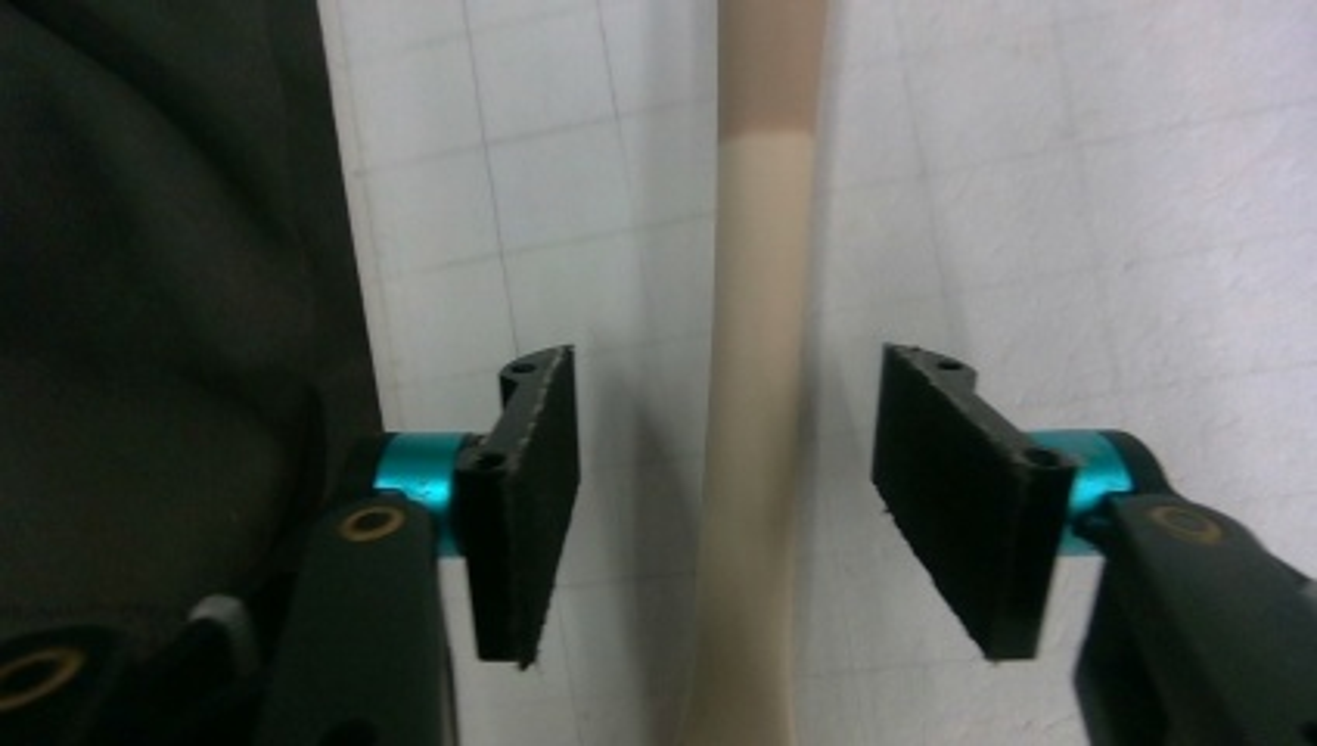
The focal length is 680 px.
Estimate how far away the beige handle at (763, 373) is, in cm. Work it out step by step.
Actual size ≈ 1.2 cm
Endpoints: (713, 371), (799, 375)
Size in pixels = √((799 − 713)² + (375 − 371)²) = 86 px
Depth = focal length × actual size ÷ size in pixels = 680 × 1.2 ÷ 86 = 9.5 cm
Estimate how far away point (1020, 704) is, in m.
0.108
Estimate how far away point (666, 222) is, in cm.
11.6
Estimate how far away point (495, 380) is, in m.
0.120
